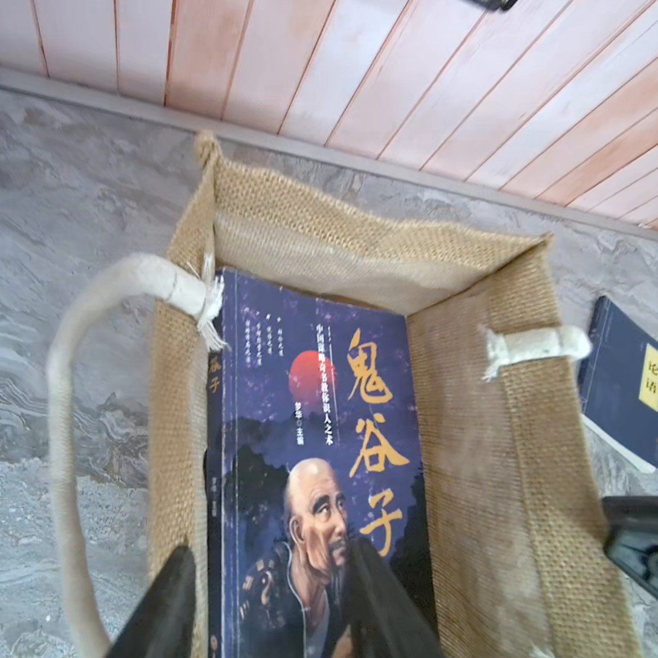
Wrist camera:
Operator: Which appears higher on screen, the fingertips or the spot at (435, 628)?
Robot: The fingertips
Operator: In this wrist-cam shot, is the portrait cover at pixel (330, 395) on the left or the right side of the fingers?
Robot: Right
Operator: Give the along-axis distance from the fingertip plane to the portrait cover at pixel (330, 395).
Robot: 0.137 m
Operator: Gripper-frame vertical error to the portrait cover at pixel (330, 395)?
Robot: Down by 0.055 m
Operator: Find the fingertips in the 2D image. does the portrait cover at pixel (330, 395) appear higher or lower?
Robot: Higher
